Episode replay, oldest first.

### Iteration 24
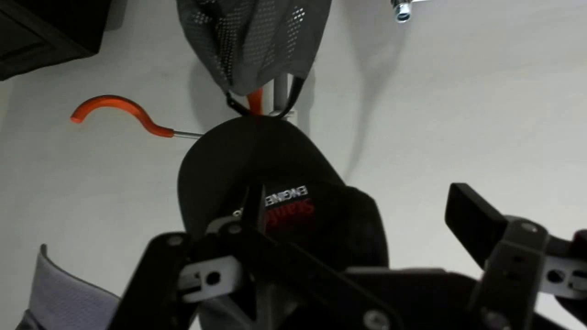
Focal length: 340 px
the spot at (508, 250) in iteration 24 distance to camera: 97 millimetres

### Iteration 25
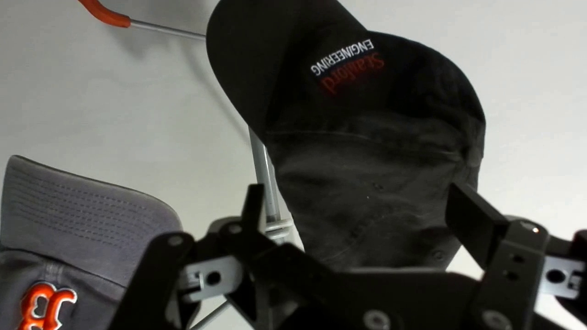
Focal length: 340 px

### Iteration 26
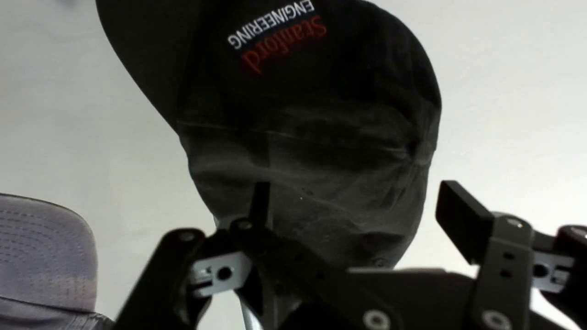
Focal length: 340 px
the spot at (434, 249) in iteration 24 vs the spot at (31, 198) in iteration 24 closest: The spot at (434, 249) in iteration 24
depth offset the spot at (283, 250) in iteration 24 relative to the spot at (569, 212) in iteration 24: -456 millimetres
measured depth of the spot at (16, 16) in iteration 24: 898 millimetres
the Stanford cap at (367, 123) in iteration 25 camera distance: 208 millimetres
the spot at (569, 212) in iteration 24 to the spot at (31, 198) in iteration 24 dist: 1450 millimetres
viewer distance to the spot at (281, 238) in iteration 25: 526 millimetres
